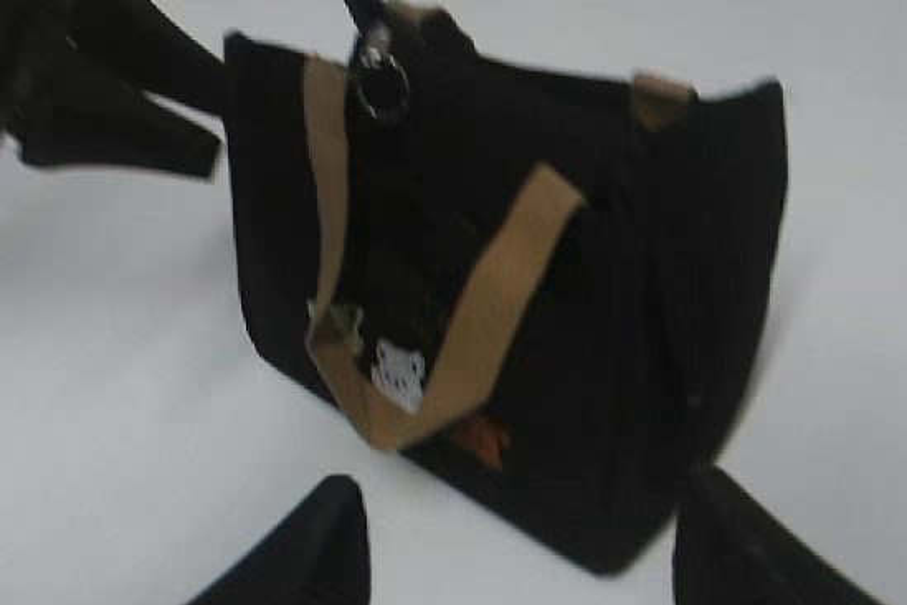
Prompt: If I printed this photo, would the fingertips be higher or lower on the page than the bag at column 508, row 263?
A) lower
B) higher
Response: A

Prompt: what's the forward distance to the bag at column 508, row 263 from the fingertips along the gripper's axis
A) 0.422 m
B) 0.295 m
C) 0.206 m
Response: C

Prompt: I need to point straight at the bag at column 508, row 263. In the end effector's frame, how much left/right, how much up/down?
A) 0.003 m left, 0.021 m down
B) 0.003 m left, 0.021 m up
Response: A

